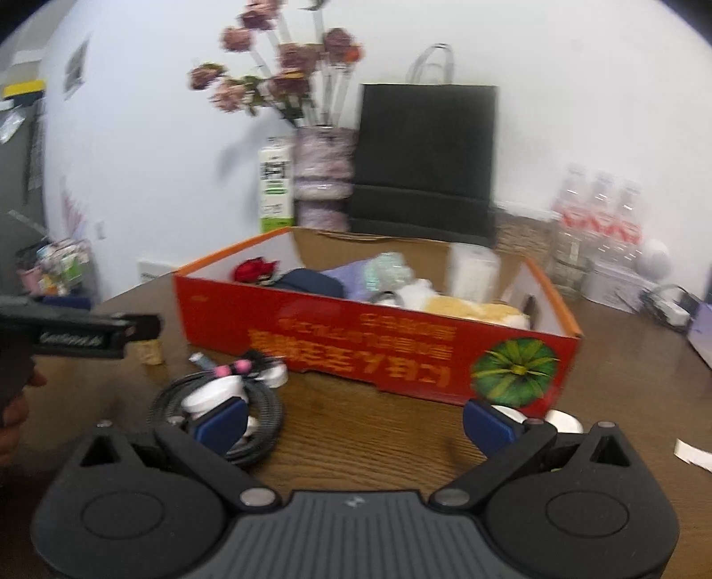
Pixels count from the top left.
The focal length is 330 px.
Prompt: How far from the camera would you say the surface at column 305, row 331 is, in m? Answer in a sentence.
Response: That's 0.237m.

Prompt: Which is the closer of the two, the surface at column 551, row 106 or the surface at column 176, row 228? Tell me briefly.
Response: The surface at column 551, row 106.

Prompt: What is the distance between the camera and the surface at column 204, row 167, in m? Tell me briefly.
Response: 0.832m, roughly.

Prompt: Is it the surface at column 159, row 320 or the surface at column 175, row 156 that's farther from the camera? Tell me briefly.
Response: Looks like the surface at column 175, row 156.

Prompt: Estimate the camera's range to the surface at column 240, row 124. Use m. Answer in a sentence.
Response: The camera is 0.733m from the surface at column 240, row 124.

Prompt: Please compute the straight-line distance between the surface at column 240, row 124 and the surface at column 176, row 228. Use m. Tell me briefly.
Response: Close to 0.436m.

